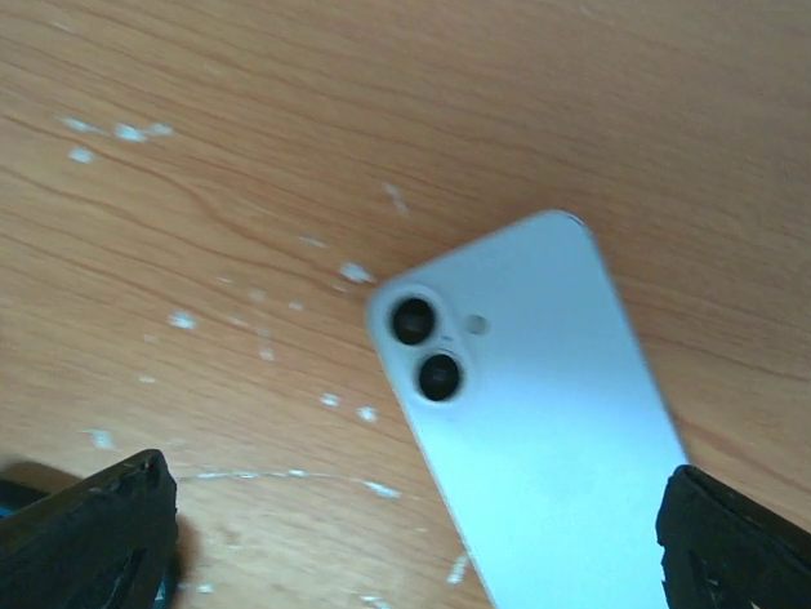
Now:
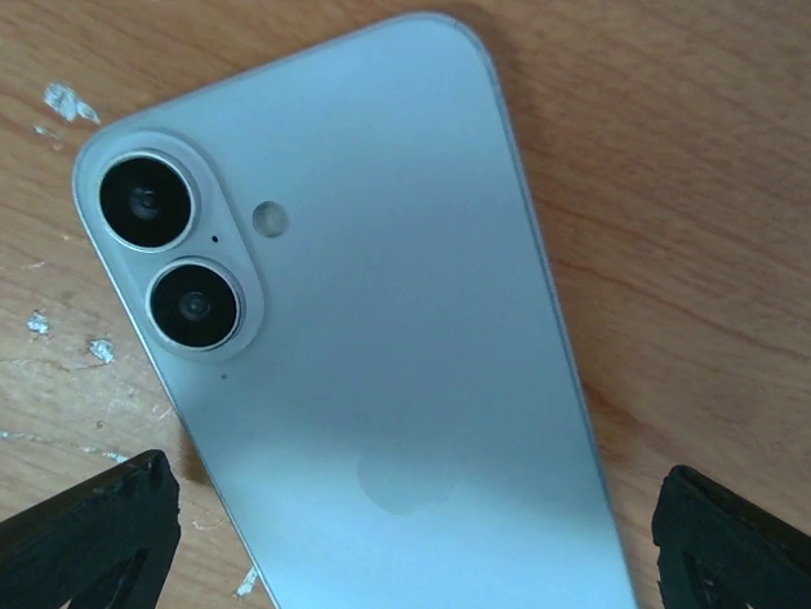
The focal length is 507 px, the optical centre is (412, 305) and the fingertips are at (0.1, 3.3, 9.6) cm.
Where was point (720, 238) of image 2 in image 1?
[734, 310]
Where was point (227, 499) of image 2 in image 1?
[452, 504]
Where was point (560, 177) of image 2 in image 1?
[632, 285]
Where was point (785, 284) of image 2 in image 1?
[782, 334]
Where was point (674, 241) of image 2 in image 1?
[706, 315]
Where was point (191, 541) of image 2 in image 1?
[419, 544]
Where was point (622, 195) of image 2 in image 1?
[670, 292]
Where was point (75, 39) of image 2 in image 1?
[360, 239]
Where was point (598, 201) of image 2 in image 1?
[657, 297]
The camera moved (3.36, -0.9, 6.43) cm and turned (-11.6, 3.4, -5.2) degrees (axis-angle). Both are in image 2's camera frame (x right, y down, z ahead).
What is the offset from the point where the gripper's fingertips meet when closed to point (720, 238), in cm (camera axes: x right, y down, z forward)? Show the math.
Match in image 1: (734, 310)
Lens distortion: small, but the parallax is too slight for a reliable depth
Estimated depth ~ 9.2 cm
Right of the camera = (x - centre x) * depth / focal length = (720 - 412) * 9.2 / 507 = 5.6 cm
Down from the camera = (y - centre y) * depth / focal length = (238 - 305) * 9.2 / 507 = -1.2 cm
Offset = (right, down, depth) - fingertips = (5.6, -1.2, 9.2) - (0.1, 3.3, 9.6) = (5.5, -4.5, -0.4) cm
Between the fingers? no
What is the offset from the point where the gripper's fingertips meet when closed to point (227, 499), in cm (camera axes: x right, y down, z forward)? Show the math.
Match in image 1: (452, 504)
Lens distortion: small
Corrected for the turn = (452, 504) rotated by (11.6, -3.4, 5.2) degrees = (408, 394)
Shift in x = 408 - 227 = 181 px
Pixels from centre = 408 - 412 = -4 px
Depth = (focal length * move right - pixels from centre * move ahead) / shift = (507 * 3.36 - (-4) * 6.43) / 181 = (1703.52 - (-25.72)) / 181 = 1729.24 / 181 = 9.6 cm
Right of the camera = (x - centre x) * depth / focal length = (227 - 412) * 9.6 / 507 = -3.5 cm
Down from the camera = (y - centre y) * depth / focal length = (499 - 305) * 9.6 / 507 = 3.7 cm
Offset = (right, down, depth) - fingertips = (-3.5, 3.7, 9.6) - (0.1, 3.3, 9.6) = (-3.6, 0.4, 0.0) cm
Between the fingers? maybe
